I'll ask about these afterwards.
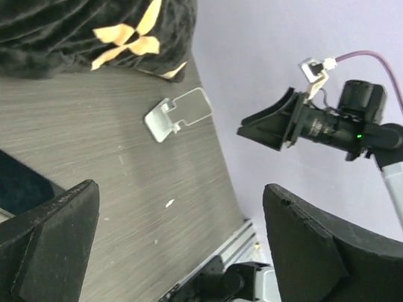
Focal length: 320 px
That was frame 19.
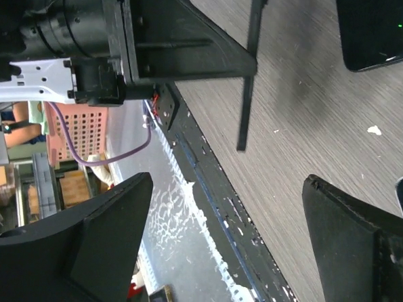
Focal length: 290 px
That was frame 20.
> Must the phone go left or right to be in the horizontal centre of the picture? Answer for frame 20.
left
